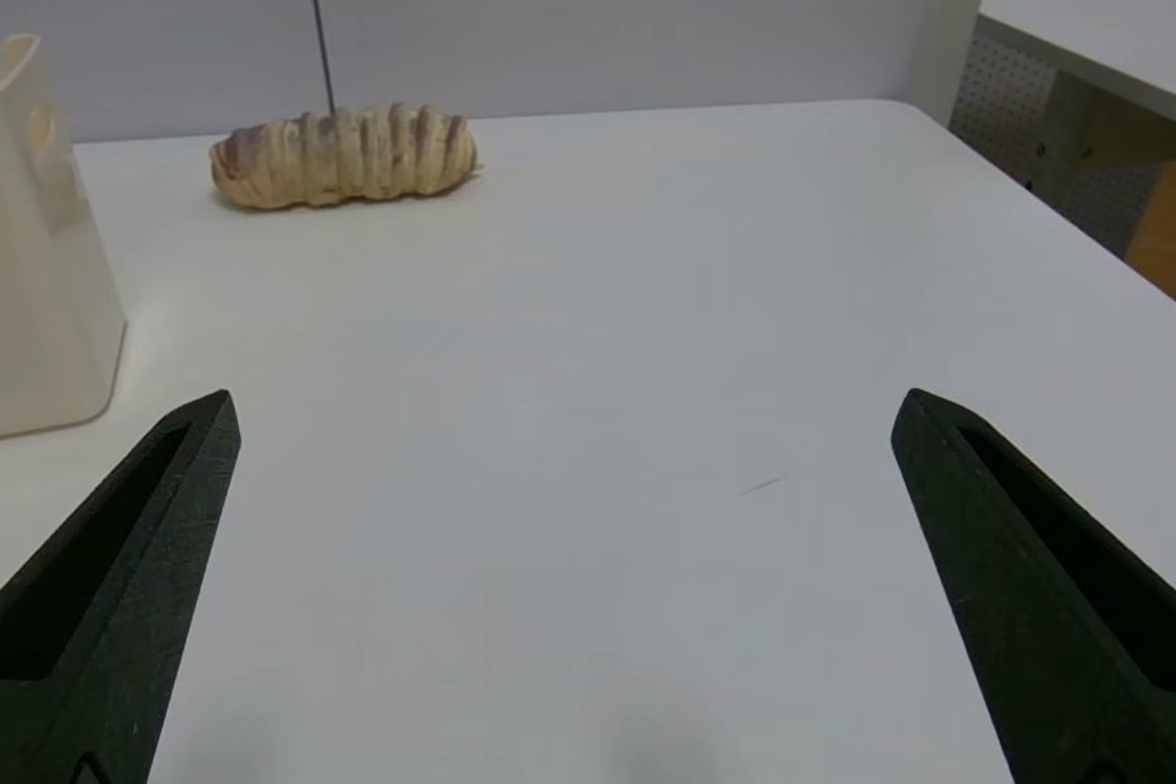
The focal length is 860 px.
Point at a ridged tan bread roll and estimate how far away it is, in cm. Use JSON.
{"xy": [372, 155], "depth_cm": 48.3}
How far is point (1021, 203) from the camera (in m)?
0.459
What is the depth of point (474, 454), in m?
0.314
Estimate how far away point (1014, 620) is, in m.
0.088
